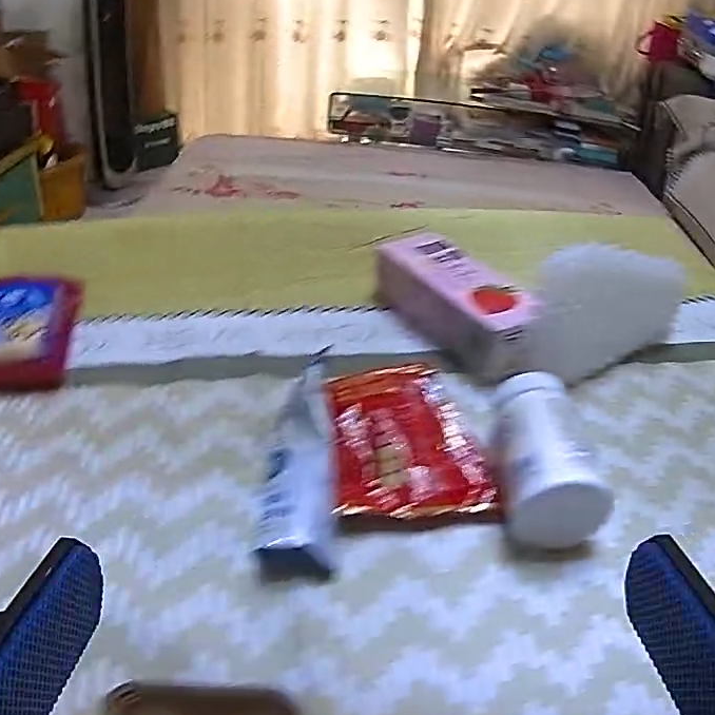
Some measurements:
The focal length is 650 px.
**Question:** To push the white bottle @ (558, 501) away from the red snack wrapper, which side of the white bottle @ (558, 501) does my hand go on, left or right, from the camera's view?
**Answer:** left

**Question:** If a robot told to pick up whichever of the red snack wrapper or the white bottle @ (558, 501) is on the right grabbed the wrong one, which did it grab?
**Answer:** the red snack wrapper

